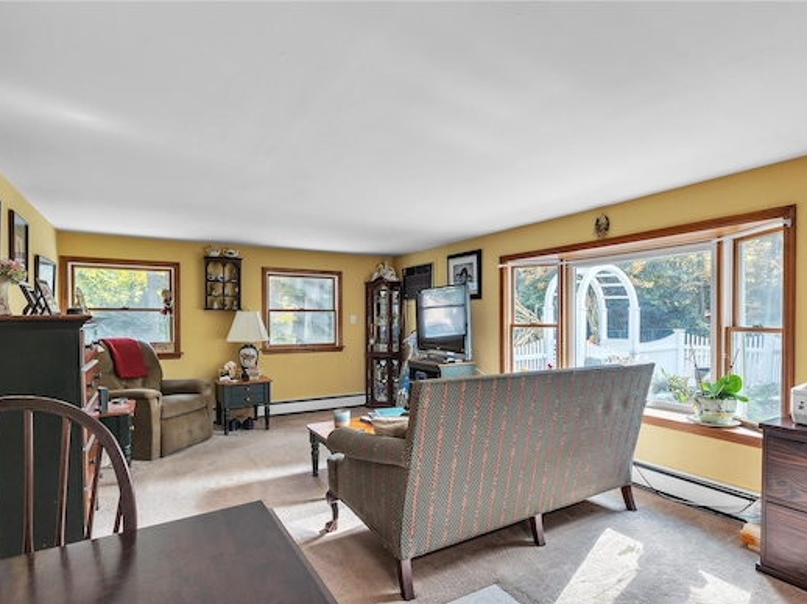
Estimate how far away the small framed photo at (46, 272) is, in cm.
394.2
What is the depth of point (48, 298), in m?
2.89
